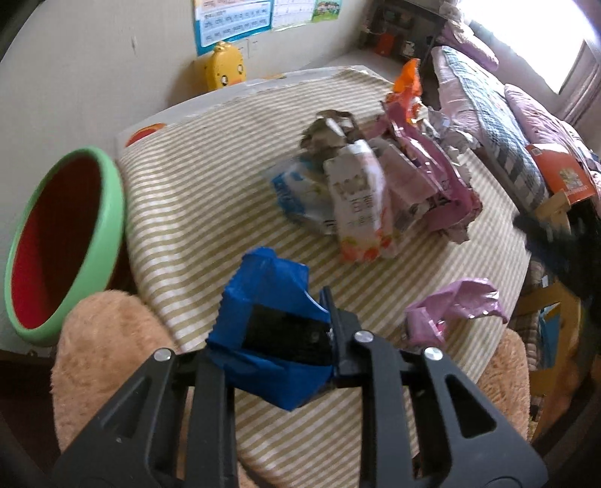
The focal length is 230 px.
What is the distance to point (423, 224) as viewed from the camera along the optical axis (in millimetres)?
237

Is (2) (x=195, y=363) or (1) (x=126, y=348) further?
(1) (x=126, y=348)

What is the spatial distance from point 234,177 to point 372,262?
0.161 meters

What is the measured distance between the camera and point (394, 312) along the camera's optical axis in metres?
0.190

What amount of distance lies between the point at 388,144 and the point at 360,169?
0.054 metres

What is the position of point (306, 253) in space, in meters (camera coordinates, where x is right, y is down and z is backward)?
(0.007, 0.016, -0.204)

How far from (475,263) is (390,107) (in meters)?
0.217

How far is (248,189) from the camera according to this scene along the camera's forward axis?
22.4 cm

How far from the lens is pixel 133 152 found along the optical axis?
222 mm

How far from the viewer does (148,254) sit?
0.161m

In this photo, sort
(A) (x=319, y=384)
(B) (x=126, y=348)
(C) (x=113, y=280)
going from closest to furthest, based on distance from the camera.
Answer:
(A) (x=319, y=384)
(B) (x=126, y=348)
(C) (x=113, y=280)

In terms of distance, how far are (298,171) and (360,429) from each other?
23.1cm

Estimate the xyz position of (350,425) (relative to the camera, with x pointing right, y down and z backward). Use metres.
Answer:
(0.043, 0.157, -0.140)

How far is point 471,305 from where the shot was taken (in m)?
0.168

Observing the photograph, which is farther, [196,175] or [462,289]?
[196,175]

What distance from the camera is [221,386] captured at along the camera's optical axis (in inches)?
2.15

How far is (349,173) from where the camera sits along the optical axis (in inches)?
6.80

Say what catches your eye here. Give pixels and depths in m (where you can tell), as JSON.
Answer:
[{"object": "bed", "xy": [488, 113]}, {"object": "crumpled blue wrapper", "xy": [270, 296], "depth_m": 0.082}, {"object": "striped tablecloth", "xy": [211, 195], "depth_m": 0.216}, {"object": "yellow duck toy", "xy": [224, 69], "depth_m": 0.528}]
